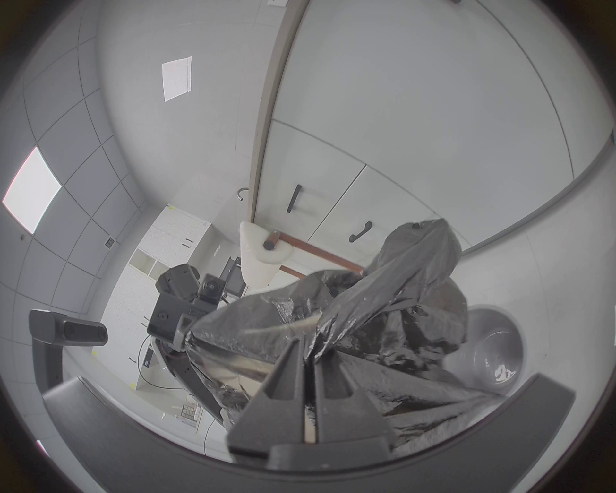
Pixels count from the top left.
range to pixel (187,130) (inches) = 33.8
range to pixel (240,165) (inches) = 42.1
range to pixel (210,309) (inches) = 6.5
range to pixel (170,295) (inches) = 5.6
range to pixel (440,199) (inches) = 12.3
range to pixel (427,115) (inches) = 7.5
